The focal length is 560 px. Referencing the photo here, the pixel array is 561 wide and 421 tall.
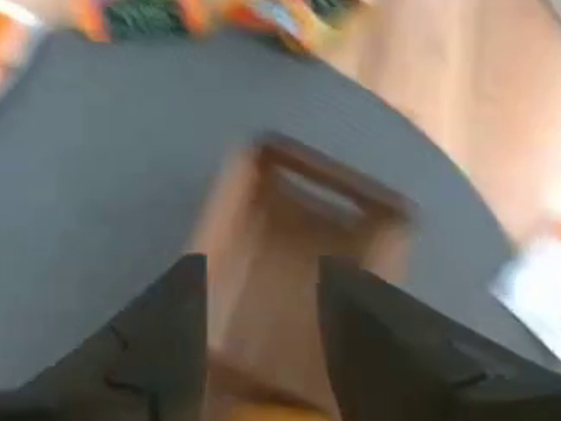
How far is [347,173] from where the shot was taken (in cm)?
22.0

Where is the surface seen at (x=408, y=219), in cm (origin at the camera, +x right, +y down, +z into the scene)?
(4.9, 0.3, 22.6)

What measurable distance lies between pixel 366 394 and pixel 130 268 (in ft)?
0.566

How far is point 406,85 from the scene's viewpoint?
33.3cm

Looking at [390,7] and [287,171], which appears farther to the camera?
[390,7]

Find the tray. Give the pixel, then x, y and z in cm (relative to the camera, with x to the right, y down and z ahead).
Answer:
(299,206), at (0.7, -0.2, 24.4)

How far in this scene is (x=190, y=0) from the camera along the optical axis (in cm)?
29.0

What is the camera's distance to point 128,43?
10.68 inches

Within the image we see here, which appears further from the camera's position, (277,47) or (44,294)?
(277,47)

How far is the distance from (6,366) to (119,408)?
0.199 m

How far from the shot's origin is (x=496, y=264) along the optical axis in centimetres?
31.6

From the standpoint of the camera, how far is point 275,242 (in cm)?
25.9

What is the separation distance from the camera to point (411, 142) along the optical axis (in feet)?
1.051

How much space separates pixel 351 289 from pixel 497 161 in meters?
0.277

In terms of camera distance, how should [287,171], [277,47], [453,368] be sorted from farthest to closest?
[277,47], [287,171], [453,368]

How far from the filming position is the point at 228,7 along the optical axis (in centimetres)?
29.8

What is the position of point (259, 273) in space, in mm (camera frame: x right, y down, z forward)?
(-10, 28, 257)

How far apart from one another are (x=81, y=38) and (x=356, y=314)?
22.9 centimetres
